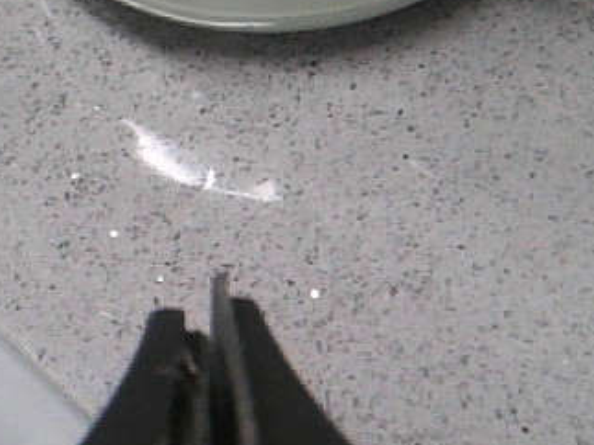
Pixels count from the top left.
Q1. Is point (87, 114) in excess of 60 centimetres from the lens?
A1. no

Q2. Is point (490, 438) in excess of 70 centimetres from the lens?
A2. no

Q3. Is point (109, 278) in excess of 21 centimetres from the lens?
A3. yes

